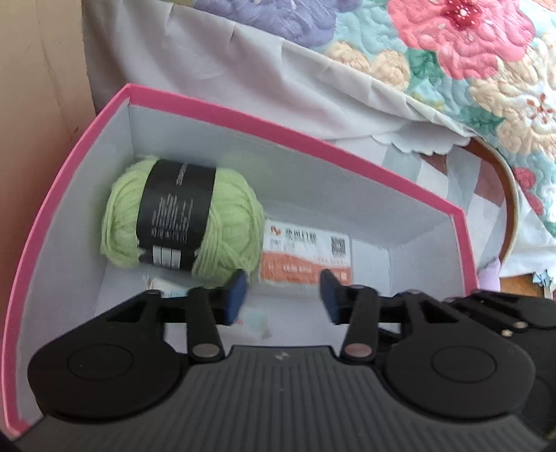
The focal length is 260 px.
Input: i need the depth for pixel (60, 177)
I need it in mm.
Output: Looks like 88 millimeters.
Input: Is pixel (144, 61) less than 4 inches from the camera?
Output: No
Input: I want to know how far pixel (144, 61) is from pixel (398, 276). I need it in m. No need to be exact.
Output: It comes to 0.32 meters.
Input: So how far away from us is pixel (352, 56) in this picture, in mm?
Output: It's 214 millimeters away.
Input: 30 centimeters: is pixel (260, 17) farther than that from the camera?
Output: No
